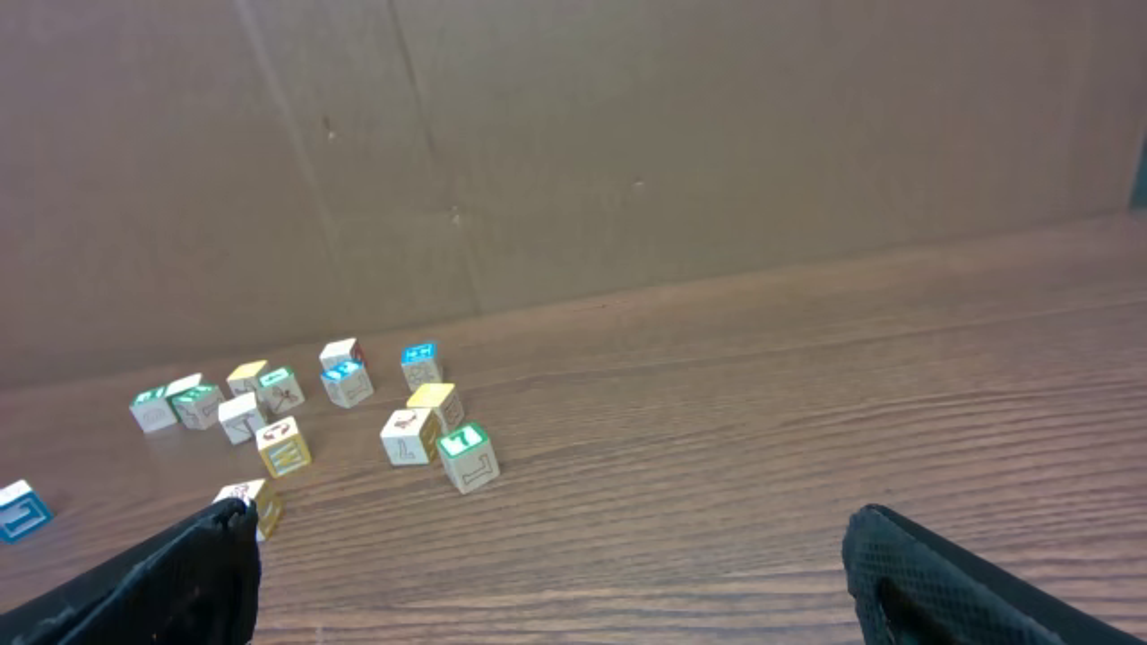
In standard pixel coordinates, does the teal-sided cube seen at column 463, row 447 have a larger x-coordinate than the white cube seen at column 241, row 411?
yes
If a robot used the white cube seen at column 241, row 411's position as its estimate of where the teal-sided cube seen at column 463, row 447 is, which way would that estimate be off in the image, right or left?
left
